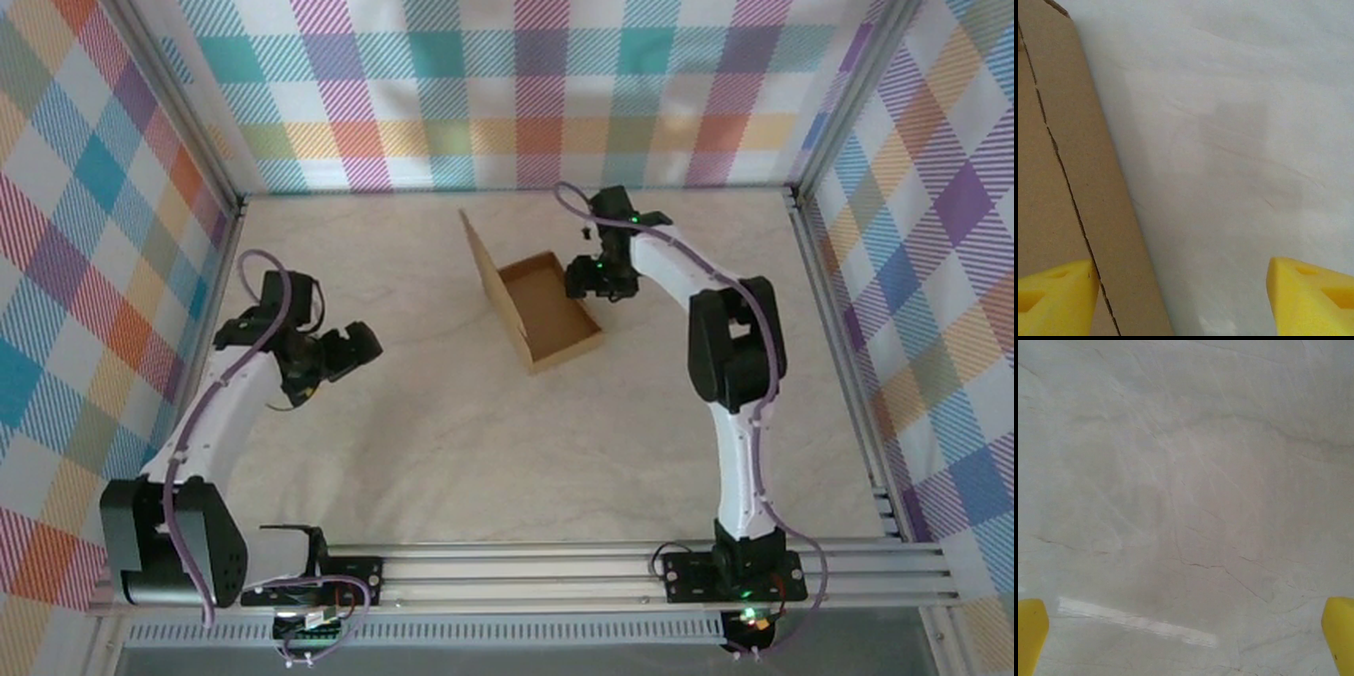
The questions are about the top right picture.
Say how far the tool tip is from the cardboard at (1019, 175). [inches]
Roughly 3.7 in.
